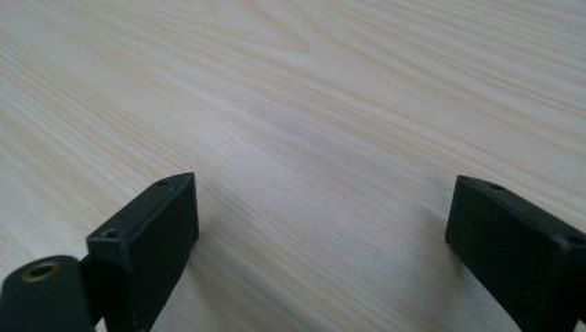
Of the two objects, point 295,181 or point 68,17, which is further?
point 68,17

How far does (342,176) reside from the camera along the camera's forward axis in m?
0.113

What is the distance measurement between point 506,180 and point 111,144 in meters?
0.155

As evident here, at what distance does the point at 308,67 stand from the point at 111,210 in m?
0.101

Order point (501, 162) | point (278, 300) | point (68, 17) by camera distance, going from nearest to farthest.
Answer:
1. point (278, 300)
2. point (501, 162)
3. point (68, 17)

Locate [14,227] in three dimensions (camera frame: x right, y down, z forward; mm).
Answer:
(-97, 22, 104)

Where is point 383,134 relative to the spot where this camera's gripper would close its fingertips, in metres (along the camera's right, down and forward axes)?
(0.028, -0.019, 0.010)

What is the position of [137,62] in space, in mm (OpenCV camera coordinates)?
(-74, -49, 142)

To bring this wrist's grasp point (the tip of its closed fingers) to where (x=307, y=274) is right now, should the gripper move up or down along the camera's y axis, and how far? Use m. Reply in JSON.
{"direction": "down", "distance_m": 0.029}

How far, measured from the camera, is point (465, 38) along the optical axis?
15.0 cm

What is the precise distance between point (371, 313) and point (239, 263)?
0.044 m

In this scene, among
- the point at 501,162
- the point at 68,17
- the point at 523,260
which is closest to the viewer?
the point at 523,260

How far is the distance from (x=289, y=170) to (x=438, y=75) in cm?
8.5

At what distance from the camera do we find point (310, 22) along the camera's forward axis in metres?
0.156

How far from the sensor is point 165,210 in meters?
0.066

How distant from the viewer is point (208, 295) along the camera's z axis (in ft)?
0.309

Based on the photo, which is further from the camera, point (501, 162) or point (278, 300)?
point (501, 162)

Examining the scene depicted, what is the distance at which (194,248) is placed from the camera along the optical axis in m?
0.102

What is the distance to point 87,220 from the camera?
0.105 meters

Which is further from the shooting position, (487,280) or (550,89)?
(550,89)

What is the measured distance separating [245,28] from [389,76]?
0.251ft

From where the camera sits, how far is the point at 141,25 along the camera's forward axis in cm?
15.5

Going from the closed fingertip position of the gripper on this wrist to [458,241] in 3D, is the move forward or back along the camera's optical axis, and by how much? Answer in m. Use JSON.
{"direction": "back", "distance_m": 0.021}

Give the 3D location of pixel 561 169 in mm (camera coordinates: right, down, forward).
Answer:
(103, 1, 114)

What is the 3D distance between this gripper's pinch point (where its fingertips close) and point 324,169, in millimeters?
7

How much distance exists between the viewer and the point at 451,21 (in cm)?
15.7

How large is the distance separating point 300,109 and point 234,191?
0.045 metres
